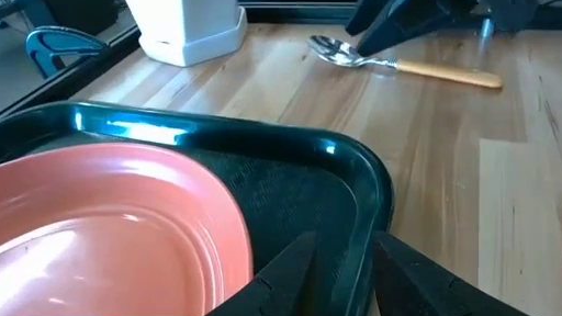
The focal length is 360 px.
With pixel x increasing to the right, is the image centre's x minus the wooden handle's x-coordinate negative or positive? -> negative
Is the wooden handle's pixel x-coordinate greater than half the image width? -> yes
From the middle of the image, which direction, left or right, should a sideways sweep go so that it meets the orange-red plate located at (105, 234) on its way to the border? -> left
